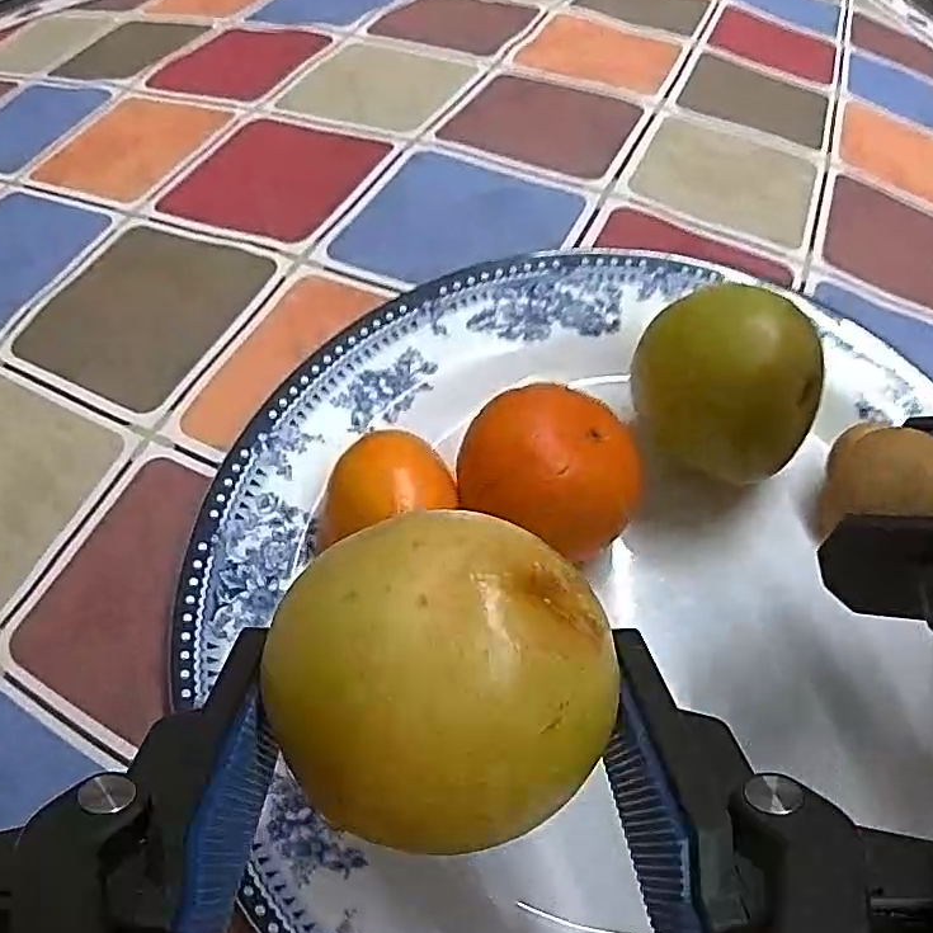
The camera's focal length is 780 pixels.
Would shifting the orange at (549,460) to the left, in the camera's view, reduce its clearance from the green fruit at (725,373)?
Answer: no
A laser rangefinder at the camera fires one pulse that strikes both the green fruit at (725,373) and the large yellow fruit at (436,660). Does the reflection off the green fruit at (725,373) come back later?
Answer: yes
Moving at the same steady speed straight from the camera, which could the gripper reach first, the large yellow fruit at (436,660) or the orange at (549,460)?
Answer: the large yellow fruit
If the image is given a quarter turn clockwise, would the orange at (549,460) end up below or above the green fruit at (725,373)?
Answer: above
